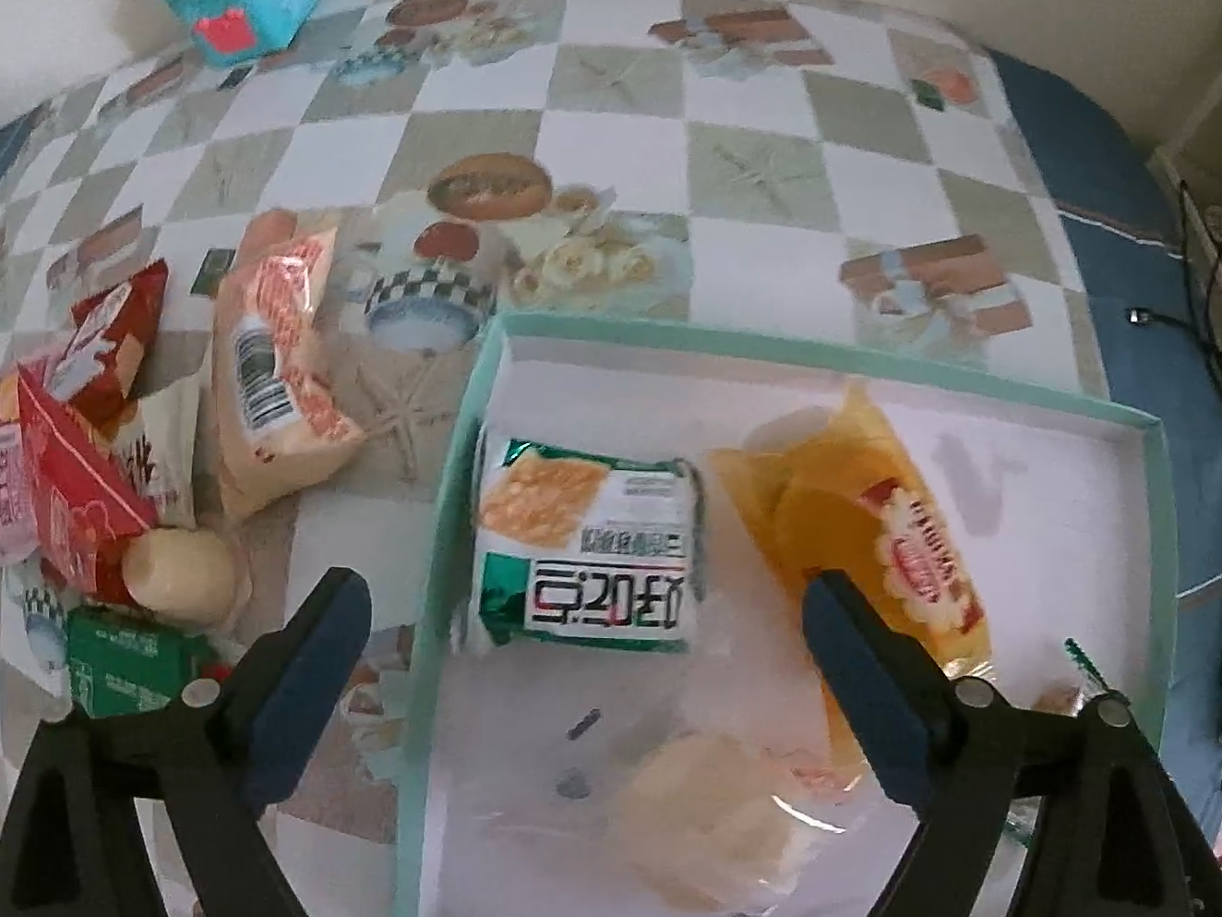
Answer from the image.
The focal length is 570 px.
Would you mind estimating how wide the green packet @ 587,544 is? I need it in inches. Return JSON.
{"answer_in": 2.4}

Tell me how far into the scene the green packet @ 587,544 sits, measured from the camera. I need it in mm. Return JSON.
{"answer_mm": 145}

